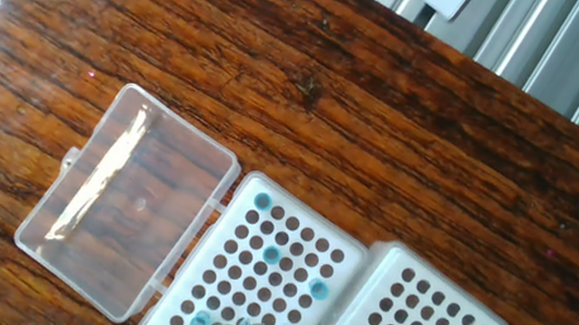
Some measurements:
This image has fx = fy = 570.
The camera sees the spot at column 462, row 297 at a depth of 33.0 cm.
Along the camera's viewing axis, the spot at column 95, row 39 is 38.4 cm out.
The scene depth at the spot at column 432, row 182 is 39.1 cm.
